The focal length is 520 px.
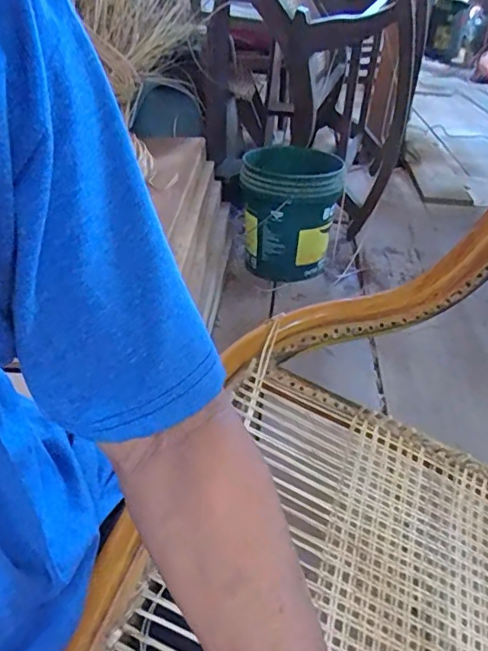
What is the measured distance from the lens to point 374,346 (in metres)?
1.314

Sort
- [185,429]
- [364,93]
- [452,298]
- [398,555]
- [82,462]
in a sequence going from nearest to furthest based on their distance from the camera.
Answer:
[185,429]
[82,462]
[398,555]
[452,298]
[364,93]

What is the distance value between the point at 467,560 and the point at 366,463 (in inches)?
4.99

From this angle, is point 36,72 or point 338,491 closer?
point 36,72

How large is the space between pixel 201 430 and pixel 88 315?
0.090 metres

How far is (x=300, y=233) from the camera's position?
1455 mm

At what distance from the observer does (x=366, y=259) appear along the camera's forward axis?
1.708 metres

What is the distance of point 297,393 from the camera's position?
0.562 m

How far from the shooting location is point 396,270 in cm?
162.6

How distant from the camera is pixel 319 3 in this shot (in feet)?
6.005

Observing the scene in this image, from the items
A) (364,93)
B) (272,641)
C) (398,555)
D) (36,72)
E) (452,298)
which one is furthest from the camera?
(364,93)

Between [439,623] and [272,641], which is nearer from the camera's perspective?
[272,641]

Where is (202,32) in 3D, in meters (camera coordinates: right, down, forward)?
(-0.128, -0.911, 1.615)

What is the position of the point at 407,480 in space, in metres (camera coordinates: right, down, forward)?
(0.167, 0.158, 0.528)

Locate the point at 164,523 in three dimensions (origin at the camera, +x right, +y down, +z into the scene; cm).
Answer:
(-4.2, 10.6, 27.7)

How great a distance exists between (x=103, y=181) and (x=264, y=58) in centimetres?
221.2

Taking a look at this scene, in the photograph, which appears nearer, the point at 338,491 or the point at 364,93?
the point at 338,491

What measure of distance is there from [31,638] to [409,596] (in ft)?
1.003

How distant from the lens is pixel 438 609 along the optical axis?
451 mm

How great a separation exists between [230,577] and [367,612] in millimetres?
233

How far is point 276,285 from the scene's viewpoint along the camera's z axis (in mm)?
1546

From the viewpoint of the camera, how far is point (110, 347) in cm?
25.3

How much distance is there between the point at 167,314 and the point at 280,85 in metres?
2.192
